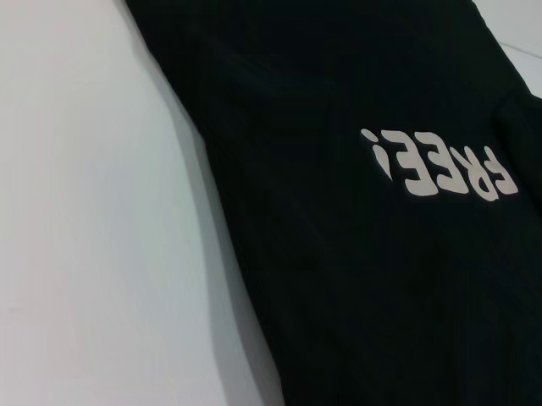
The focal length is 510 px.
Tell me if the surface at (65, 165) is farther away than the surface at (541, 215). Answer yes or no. No.
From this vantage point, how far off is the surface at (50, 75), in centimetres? 22.6
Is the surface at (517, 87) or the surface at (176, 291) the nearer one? surface at (176, 291)
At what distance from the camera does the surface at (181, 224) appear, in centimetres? 22.4
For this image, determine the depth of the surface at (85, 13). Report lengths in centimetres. 25.8
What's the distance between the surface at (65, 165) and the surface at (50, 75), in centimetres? 4.6
